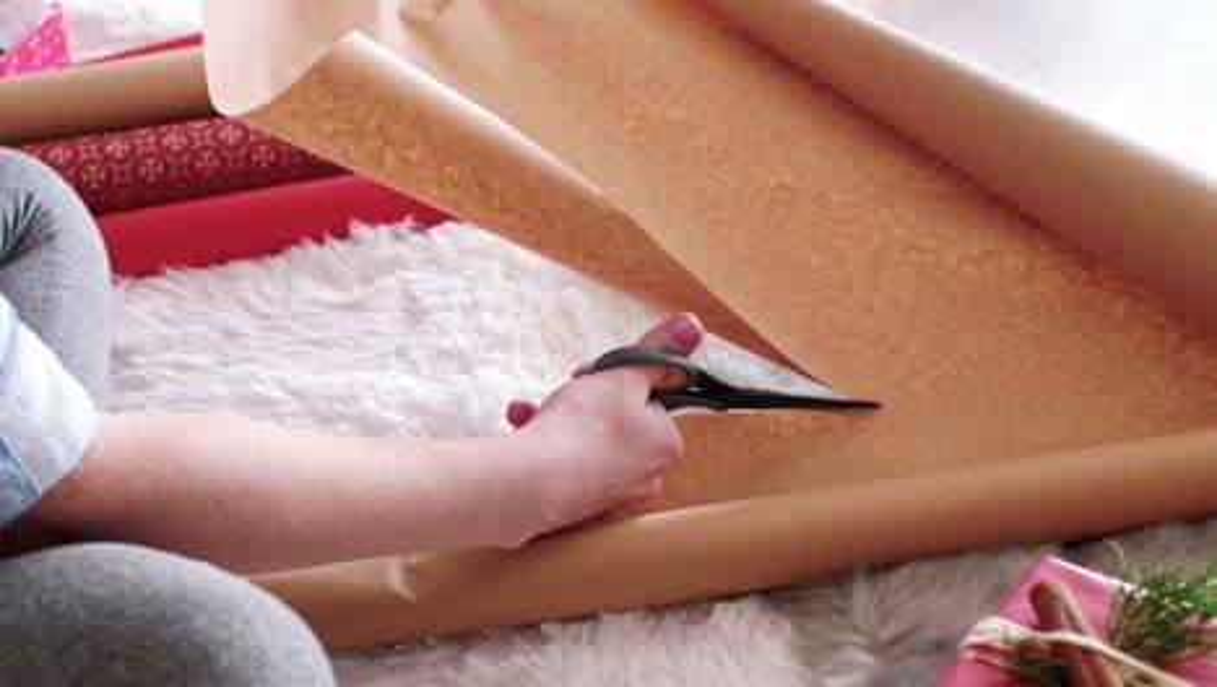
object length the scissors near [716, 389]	0.2 meters
